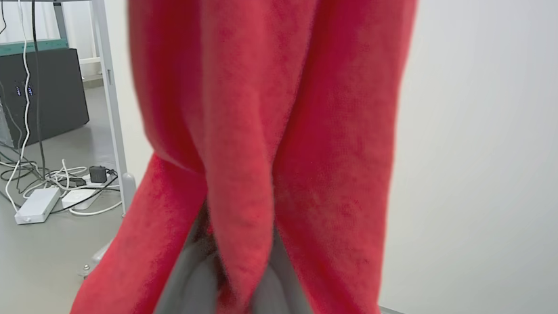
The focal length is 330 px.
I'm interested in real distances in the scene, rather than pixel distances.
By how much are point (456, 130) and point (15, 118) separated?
1868 millimetres

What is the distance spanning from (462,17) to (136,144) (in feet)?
2.268

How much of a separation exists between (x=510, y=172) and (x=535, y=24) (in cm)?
20.7

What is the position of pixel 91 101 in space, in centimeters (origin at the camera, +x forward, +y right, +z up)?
(255.7, -153.0, 45.6)

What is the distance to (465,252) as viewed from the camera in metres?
0.594

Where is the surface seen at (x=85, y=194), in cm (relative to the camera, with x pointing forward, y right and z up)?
(115.0, -72.2, -13.9)

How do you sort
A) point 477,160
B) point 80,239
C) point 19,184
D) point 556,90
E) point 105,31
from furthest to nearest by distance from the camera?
point 19,184 > point 80,239 > point 105,31 > point 477,160 > point 556,90

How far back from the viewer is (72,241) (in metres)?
0.929

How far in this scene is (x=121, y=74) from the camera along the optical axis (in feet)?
2.375

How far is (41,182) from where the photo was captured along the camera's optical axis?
1259 millimetres

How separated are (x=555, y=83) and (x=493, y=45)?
0.094 m

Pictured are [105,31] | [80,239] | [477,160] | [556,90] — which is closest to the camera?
[556,90]

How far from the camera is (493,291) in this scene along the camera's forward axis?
0.600m

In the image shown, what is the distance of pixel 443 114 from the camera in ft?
1.756

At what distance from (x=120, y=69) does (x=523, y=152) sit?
0.766 meters

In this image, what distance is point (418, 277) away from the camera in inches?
25.21

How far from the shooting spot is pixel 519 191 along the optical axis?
534 millimetres

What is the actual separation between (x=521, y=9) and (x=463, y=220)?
1.043 ft

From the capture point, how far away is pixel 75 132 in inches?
75.39

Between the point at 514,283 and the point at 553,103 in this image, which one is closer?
the point at 553,103

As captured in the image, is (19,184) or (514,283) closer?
(514,283)

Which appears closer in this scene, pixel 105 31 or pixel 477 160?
pixel 477 160

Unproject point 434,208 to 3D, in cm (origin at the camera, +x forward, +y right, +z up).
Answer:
(58.7, 26.0, -8.7)
